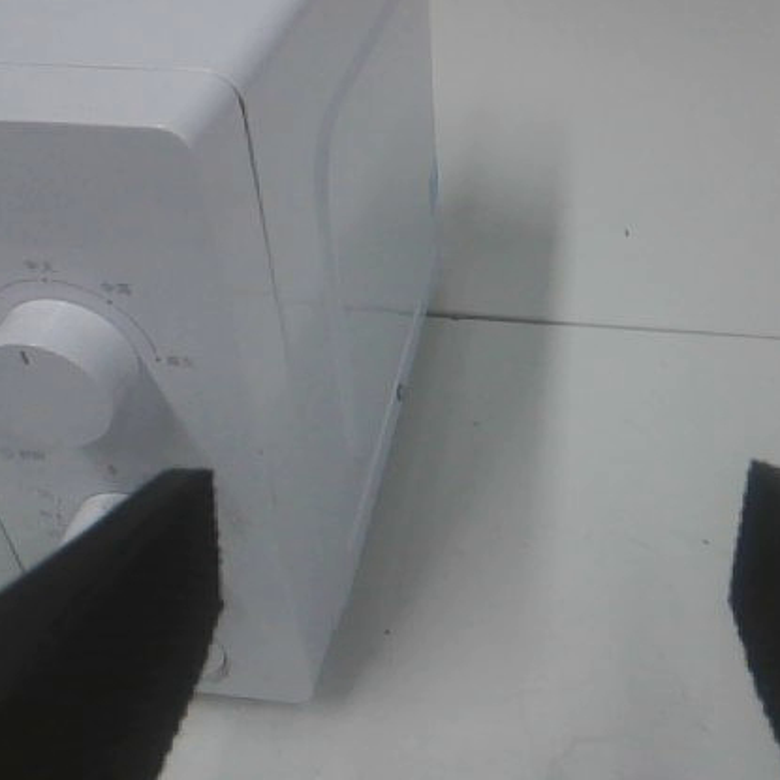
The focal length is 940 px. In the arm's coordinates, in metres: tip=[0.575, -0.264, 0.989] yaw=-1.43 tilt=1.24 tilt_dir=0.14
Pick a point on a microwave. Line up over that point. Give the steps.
Microwave: pixel (153, 162)
Going straight down, the gripper lands: below the image
Gap right in the image ≈ -0.072 m
Gap up in the image ≈ 0.118 m
Image right, in the arm's axes = (cos(yaw), sin(yaw)) = (cos(-1.43), sin(-1.43)) = (0.140, -0.990)
Image up, in the arm's axes = (-sin(yaw), cos(yaw)) = (0.990, 0.140)
Move = gap right · image right + gap up · image up = -0.072 · (0.140, -0.990) + 0.118 · (0.990, 0.140) = (0.107, 0.088) m
New position = tip + move = (0.575, -0.264) + (0.107, 0.088) = (0.682, -0.176) m
Length of the move = √(0.107² + 0.088²) = 0.139 m
Lined up before moving (within 0.02 m)? 0.139 ≥ 0.02, so no
